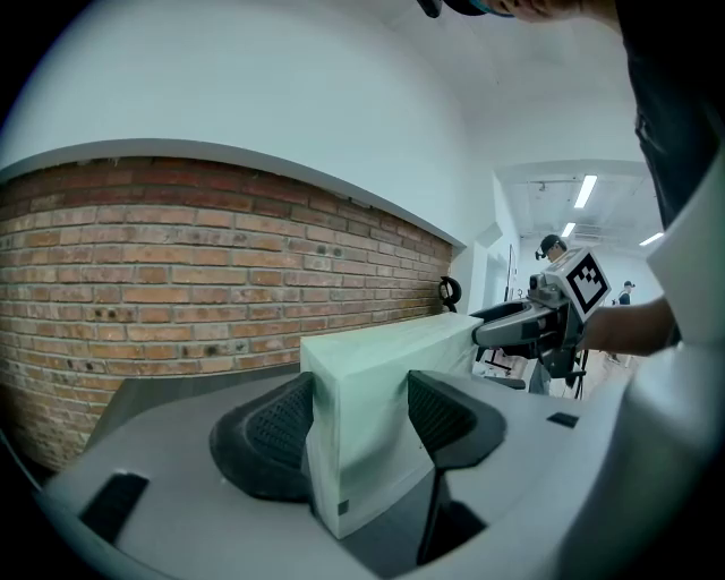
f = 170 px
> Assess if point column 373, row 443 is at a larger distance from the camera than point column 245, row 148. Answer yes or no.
No
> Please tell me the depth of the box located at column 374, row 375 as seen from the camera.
About 86 mm
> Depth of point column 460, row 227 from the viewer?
About 1100 mm
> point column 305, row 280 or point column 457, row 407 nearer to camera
Point column 457, row 407
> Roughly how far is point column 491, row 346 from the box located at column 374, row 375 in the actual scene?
About 163 mm
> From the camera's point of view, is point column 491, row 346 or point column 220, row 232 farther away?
Point column 220, row 232
